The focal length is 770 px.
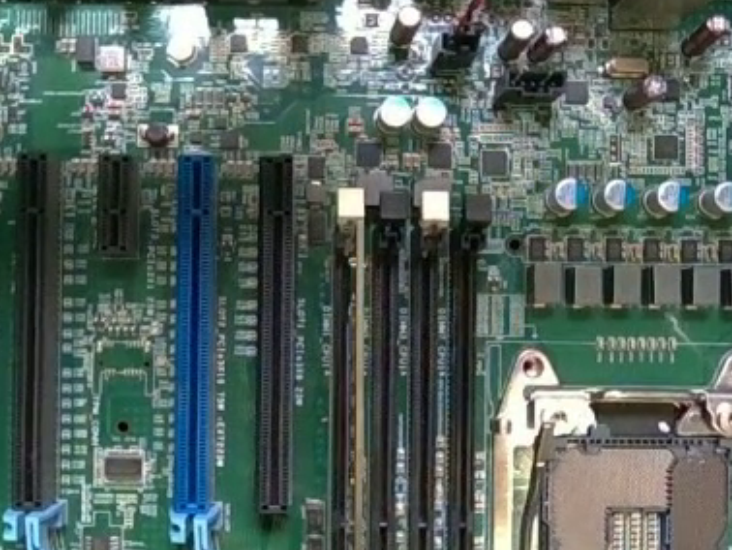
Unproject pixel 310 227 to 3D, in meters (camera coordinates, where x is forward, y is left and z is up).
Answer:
(0.202, 0.015, 0.012)

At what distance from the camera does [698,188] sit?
214 mm

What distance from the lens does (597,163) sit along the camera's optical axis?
0.211m

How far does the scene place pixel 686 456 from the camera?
0.206 meters

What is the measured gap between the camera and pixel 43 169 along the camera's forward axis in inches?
7.53

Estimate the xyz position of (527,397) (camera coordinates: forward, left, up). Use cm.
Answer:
(20.4, -4.2, -3.3)

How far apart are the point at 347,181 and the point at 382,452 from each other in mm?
72

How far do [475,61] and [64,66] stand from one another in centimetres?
10.9

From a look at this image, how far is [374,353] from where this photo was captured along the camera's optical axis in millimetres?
200

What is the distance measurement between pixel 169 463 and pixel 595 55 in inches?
6.20

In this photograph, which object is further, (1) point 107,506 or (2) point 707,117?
(2) point 707,117

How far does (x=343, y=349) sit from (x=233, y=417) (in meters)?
0.034

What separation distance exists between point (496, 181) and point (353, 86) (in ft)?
0.150

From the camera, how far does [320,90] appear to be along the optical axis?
0.675 feet

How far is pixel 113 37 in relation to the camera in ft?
0.660

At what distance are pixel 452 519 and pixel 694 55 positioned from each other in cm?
14.0

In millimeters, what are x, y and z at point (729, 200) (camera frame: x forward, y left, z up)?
(206, -93, 19)

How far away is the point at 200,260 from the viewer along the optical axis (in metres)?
0.192

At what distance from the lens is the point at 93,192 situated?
0.647ft
